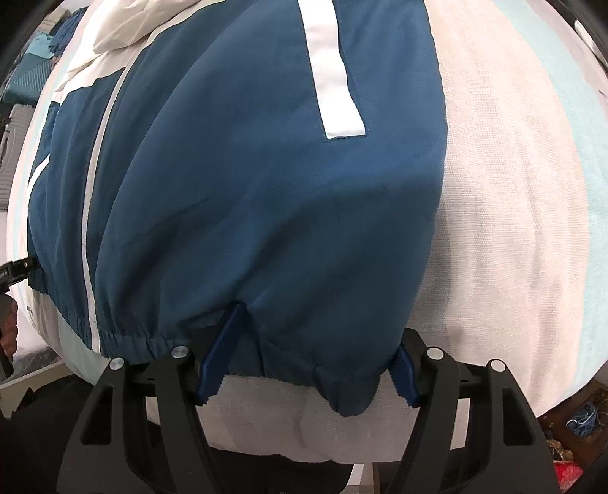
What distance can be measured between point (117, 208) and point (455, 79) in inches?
8.98

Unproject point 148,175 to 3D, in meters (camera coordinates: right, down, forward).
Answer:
(-0.090, -0.041, 0.105)

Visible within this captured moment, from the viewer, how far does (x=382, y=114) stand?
8.9 centimetres

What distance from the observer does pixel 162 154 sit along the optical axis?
102mm

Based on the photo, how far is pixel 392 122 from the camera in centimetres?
8.8

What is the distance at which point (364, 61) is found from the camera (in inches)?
3.47

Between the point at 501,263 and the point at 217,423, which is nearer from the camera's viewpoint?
the point at 501,263

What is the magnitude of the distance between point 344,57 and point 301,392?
0.596 feet

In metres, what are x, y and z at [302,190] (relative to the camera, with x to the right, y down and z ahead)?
(-0.003, -0.024, 0.094)

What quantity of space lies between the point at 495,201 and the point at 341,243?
0.09 meters

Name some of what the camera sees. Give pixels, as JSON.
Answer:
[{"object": "pale cloth", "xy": [513, 228]}]

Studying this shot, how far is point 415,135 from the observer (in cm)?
8.3

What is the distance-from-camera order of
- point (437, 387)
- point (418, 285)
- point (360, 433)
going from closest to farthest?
point (437, 387) → point (418, 285) → point (360, 433)

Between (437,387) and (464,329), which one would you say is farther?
(464,329)

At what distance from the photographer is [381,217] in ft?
0.28

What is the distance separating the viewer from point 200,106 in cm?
9.6

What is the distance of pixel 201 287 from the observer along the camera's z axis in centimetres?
10.5

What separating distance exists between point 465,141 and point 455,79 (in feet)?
0.15
